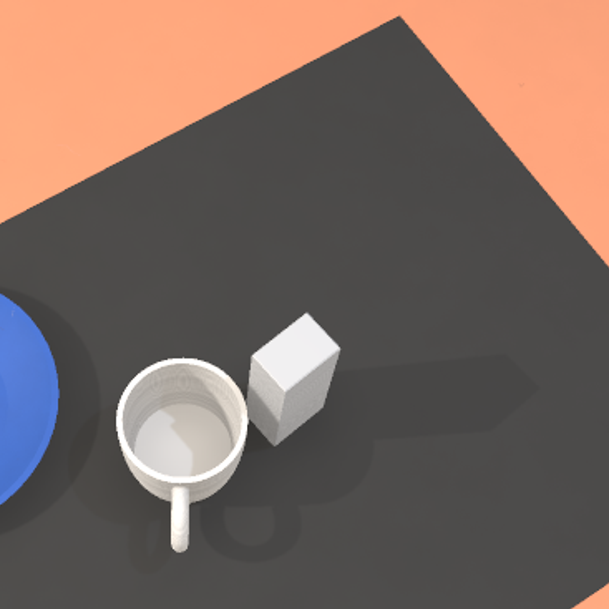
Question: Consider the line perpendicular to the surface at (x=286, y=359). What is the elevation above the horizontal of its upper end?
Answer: ~90°

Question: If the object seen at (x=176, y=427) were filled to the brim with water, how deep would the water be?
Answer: ~6.1cm

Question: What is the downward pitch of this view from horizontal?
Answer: ~66°

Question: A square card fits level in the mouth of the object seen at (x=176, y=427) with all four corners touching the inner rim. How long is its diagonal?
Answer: ~7.0cm

